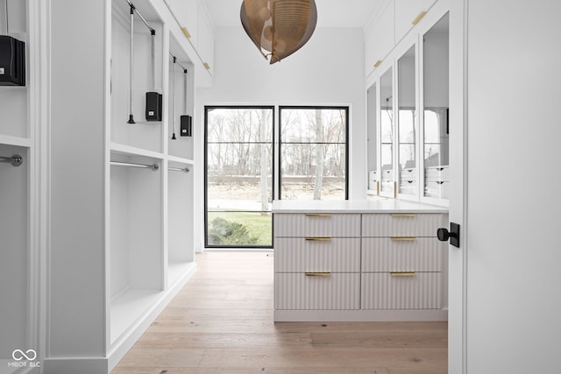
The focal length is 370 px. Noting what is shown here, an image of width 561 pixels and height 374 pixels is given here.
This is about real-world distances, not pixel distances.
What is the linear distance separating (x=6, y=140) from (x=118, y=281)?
1.53 meters

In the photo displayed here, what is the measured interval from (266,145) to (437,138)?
2.47 metres

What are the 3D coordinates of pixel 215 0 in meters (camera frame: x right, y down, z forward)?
(-0.69, -1.97, 3.85)

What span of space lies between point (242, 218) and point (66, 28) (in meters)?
3.27

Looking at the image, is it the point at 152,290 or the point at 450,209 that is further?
the point at 152,290

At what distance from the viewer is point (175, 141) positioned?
3.68 meters

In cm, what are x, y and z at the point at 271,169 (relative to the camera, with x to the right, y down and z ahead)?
(-12, -23, 474)

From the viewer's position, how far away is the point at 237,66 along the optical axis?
457 cm

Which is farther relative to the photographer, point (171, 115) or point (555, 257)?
point (171, 115)

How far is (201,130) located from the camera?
4621 millimetres

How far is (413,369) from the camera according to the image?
72.2 inches

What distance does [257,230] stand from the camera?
15.7 feet

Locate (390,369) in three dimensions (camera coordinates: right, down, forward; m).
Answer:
(0.55, 0.91, 1.83)

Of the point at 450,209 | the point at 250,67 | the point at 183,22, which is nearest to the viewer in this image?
the point at 450,209

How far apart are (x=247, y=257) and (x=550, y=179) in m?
3.90

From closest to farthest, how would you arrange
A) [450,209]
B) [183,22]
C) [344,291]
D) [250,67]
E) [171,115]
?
[450,209] < [344,291] < [183,22] < [171,115] < [250,67]

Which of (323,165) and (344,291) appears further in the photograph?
(323,165)

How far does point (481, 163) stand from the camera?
0.94 m

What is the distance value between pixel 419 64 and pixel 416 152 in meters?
0.71

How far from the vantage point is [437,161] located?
2674mm

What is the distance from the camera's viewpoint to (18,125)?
5.15 ft

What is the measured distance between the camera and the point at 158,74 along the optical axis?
9.00 feet

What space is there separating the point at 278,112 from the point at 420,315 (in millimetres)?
3016
